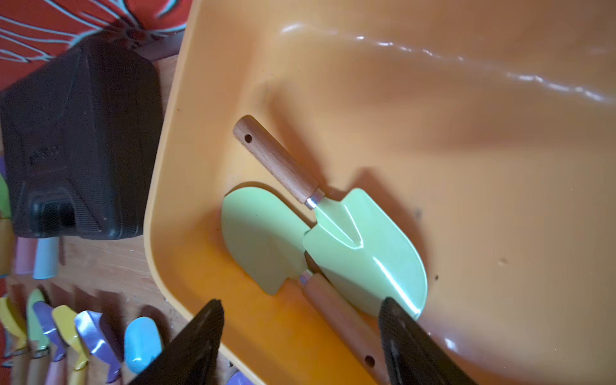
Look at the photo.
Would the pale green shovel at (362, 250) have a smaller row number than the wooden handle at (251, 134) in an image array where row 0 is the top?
no
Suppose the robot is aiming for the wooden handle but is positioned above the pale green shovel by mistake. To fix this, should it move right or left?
left
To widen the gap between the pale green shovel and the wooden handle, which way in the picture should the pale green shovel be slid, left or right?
right
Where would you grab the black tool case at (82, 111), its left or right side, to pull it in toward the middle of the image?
right
